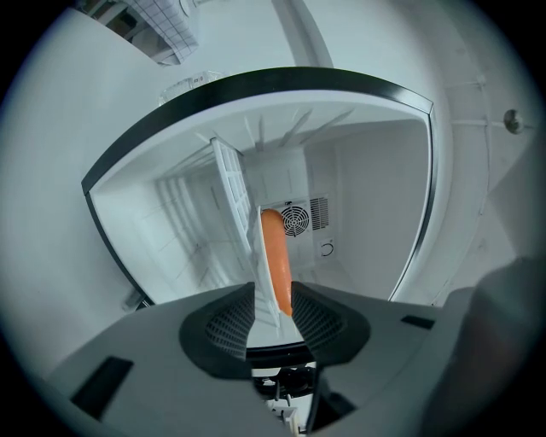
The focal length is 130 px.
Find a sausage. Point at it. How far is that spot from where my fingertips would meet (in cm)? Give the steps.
Where the fingertips would meet: at (282, 277), depth ≈ 11.0 cm
Sausage: at (271, 218), depth ≈ 21.4 cm
Forward = object depth − fingertip depth = 21.4 − 11.0 = 10.4 cm
Right of the fingertips ≈ -1.2 cm
Down from the fingertips ≈ -5.3 cm
Straight-line distance = √(forward² + right² + down²) = √(10.4² + (-1.2)² + (-5.3)²) = 11.7 cm
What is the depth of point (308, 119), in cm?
10.4
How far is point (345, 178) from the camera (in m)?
0.27
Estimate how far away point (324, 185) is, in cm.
30.1
